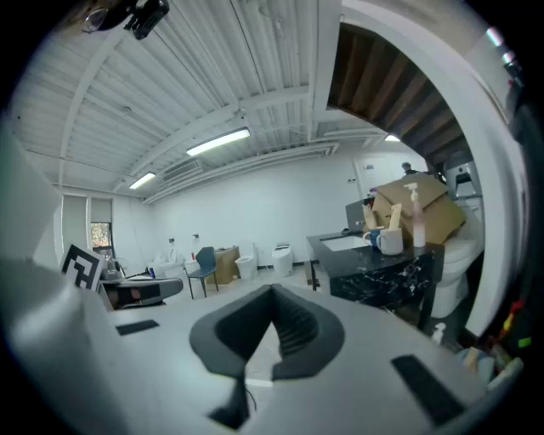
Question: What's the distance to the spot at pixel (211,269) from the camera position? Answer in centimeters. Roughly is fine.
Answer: Approximately 198 centimeters.

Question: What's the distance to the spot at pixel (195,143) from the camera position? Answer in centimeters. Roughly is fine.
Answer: Approximately 206 centimeters.

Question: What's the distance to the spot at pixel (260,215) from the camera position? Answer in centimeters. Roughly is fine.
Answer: Approximately 296 centimeters.

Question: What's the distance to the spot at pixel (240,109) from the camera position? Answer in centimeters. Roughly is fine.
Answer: Approximately 131 centimeters.

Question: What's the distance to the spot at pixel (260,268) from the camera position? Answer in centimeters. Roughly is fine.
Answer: Approximately 294 centimeters.

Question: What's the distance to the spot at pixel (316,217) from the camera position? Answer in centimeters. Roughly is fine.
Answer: Approximately 279 centimeters.

